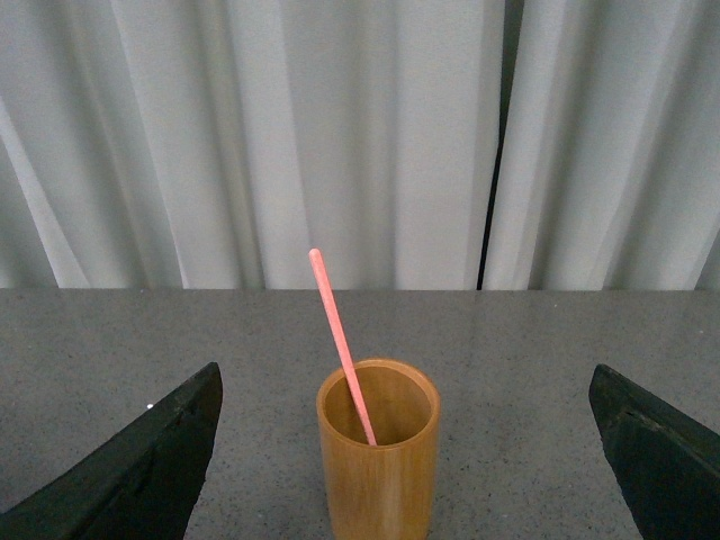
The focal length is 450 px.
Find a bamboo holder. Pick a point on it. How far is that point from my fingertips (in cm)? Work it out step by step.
Where the fingertips would meet: at (395, 376), depth ≈ 10.0 cm
Bamboo holder: at (378, 478), depth ≈ 27.5 cm
Forward = object depth − fingertip depth = 27.5 − 10.0 = 17.5 cm
Right of the fingertips ≈ 0.3 cm
Down from the fingertips ≈ 10.3 cm
Distance = √(forward² + right² + down²) = √(17.5² + 0.3² + 10.3²) = 20.3 cm
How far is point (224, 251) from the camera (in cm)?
65.5
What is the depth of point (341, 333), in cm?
31.6
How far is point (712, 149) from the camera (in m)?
0.552
